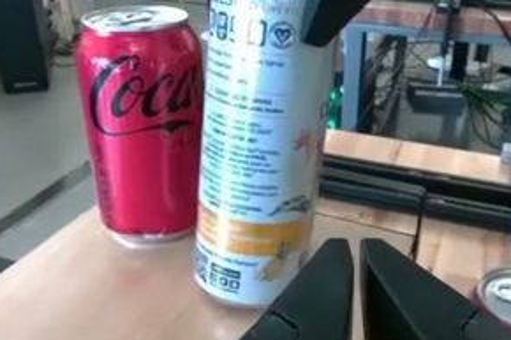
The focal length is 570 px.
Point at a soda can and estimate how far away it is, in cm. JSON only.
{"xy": [268, 76], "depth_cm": 23.6}
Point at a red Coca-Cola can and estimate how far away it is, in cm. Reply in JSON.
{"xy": [138, 64], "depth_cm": 28.2}
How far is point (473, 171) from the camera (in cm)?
72.5
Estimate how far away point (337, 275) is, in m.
0.087
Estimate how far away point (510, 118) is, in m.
2.663
